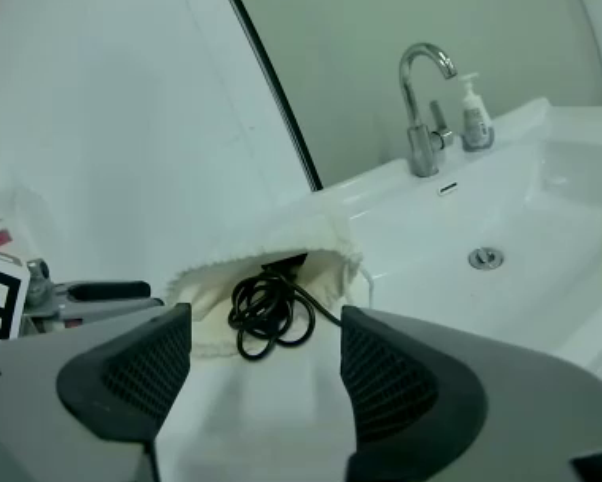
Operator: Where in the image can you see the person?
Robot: not in frame
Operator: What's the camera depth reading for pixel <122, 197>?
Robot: 54.8 centimetres
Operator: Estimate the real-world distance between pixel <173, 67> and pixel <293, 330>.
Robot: 59.2 centimetres
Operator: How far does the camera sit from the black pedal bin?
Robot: no black pedal bin visible
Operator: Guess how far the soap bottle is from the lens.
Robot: 43.9 centimetres
